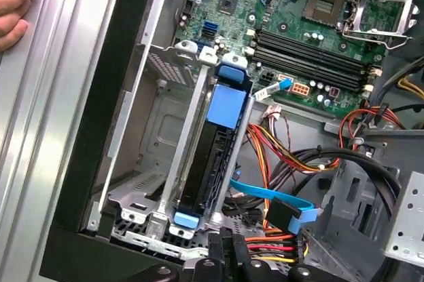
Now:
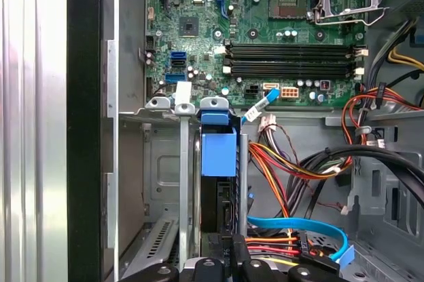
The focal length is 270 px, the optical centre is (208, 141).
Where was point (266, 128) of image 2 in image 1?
[269, 115]
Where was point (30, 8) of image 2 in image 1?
out of view
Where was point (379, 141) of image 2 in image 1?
[367, 153]
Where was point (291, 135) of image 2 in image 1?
[291, 128]
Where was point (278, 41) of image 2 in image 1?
[304, 41]
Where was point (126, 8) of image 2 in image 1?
out of view
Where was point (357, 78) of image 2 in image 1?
[365, 95]
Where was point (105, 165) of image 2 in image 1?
[127, 83]
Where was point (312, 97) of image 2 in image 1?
[319, 99]
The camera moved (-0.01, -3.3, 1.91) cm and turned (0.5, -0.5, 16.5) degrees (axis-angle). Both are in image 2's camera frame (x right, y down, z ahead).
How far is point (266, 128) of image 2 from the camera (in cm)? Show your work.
Same point in image 1: (269, 115)
Lens distortion: small
Without the rotation = (269, 115) rotated by (-0.5, 0.5, -16.5) degrees = (262, 101)
Disparity in y = 101 - 128 = -27 px
Pixels from centre = 101 - 141 = -40 px
Depth = (focal length * move down - pixels from centre * move ahead) / disparity = (270 * (-3.3) - (-40) * 1.91) / (-27) = (-891 - (-76.4)) / (-27) = -814.6 / (-27) = 30.2 cm
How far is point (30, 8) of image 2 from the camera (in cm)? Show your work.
Same point in image 1: out of view, so can't triangulate
Estimated depth ≈ 31.9 cm
